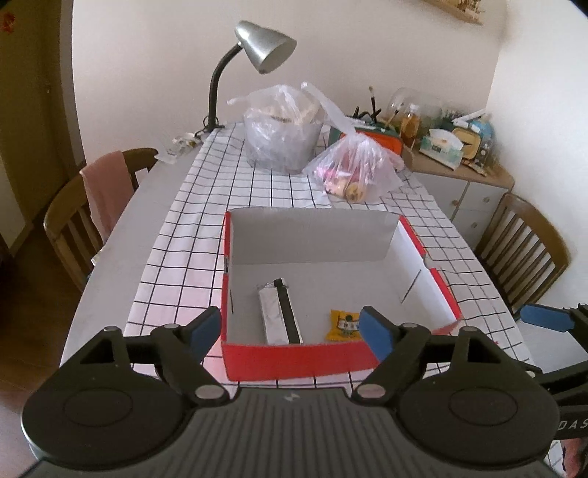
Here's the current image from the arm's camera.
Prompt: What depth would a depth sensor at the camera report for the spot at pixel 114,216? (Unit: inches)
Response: 27.6

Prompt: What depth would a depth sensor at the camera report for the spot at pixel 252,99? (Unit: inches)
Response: 25.2

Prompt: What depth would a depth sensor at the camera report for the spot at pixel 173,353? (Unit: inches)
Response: 3.0

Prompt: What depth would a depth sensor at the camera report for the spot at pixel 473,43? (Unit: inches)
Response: 29.9

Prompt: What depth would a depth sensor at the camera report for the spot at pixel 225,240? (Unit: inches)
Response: 13.1

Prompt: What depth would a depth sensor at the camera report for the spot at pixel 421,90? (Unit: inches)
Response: 36.3

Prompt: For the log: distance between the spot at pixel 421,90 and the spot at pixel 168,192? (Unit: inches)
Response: 40.8

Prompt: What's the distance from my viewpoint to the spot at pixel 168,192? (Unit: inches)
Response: 23.0

